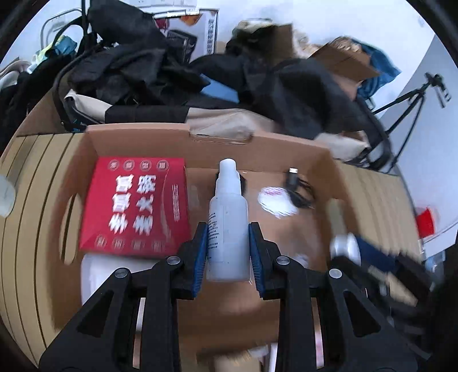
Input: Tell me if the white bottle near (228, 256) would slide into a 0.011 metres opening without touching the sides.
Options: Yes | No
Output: No
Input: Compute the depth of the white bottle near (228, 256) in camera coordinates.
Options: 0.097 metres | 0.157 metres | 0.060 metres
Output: 0.097 metres
